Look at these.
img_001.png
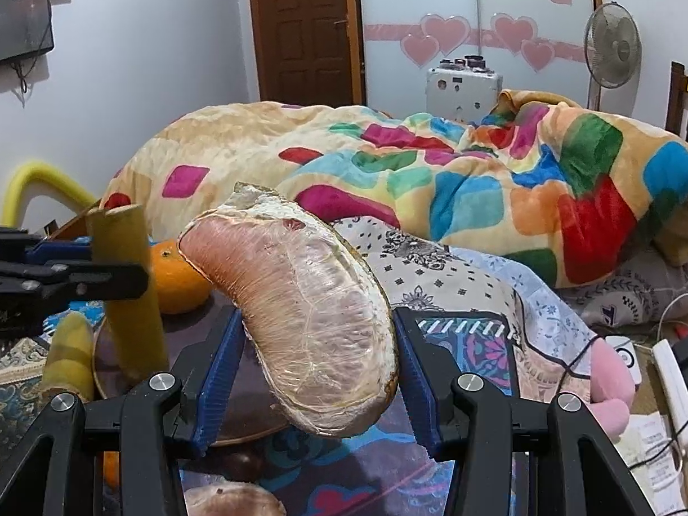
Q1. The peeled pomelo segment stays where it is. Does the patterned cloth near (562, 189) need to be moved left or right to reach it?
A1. left

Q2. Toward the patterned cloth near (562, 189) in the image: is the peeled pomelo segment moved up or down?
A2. up

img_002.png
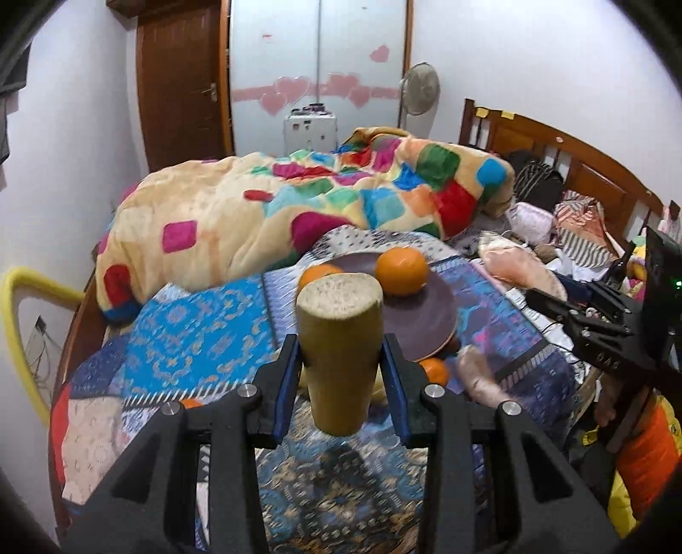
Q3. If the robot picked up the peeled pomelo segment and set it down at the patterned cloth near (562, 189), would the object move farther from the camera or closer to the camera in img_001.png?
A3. farther

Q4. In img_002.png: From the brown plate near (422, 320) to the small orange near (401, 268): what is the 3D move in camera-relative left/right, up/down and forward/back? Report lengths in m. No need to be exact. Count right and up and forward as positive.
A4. (-0.03, 0.06, 0.00)

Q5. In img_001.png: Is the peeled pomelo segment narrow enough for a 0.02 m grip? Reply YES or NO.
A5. NO

